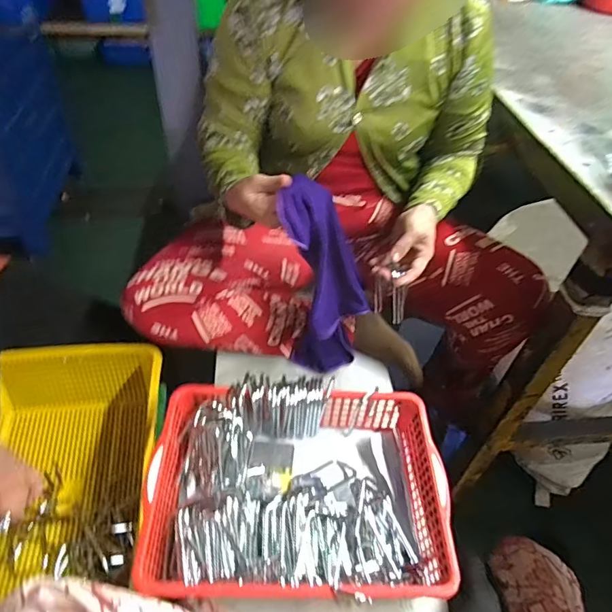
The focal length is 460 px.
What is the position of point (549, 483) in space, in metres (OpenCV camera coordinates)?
(0.616, 0.447, 1.172)

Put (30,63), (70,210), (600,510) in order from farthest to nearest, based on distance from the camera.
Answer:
(70,210), (30,63), (600,510)

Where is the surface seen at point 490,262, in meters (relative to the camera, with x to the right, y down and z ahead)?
(0.298, -0.070, 0.748)

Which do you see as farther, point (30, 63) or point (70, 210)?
point (70, 210)

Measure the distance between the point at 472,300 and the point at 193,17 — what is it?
24.49 inches

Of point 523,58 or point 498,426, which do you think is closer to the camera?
point 498,426

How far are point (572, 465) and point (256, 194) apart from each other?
1.023 m

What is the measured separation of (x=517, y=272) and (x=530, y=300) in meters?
0.047

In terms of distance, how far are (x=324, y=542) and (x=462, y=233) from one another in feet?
1.773

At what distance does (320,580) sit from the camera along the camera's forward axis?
53.9 cm

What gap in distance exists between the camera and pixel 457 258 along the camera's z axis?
30.75 inches

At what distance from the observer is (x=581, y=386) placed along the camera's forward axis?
3.329 ft

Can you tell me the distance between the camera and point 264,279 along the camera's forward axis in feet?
2.629

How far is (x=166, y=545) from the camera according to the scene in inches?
22.33

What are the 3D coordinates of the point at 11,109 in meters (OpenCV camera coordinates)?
(-0.941, -0.626, 1.482)

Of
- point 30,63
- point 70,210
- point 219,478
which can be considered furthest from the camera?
point 70,210

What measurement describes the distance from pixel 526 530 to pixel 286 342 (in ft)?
2.725

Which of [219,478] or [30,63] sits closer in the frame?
[219,478]

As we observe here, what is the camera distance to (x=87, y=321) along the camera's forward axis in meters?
1.649

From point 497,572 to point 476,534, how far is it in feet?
2.054

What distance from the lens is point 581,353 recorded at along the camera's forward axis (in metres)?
0.970

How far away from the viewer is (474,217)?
45.44 inches

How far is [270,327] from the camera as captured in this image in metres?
0.781
